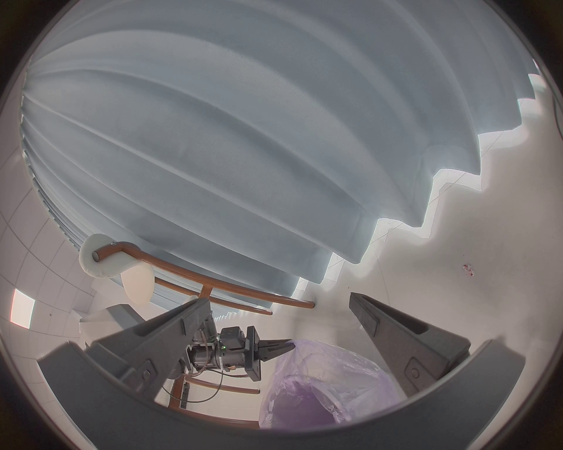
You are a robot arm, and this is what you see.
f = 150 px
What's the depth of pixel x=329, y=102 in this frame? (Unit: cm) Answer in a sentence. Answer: The z-distance from the camera to pixel x=329, y=102 is 15.8 centimetres.
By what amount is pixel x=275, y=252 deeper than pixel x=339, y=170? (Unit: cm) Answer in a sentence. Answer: From the viewpoint, pixel x=275, y=252 is farther than pixel x=339, y=170 by approximately 17.8 centimetres.
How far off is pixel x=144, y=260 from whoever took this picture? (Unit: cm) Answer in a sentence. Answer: The distance between the lens and pixel x=144, y=260 is 33.7 centimetres.
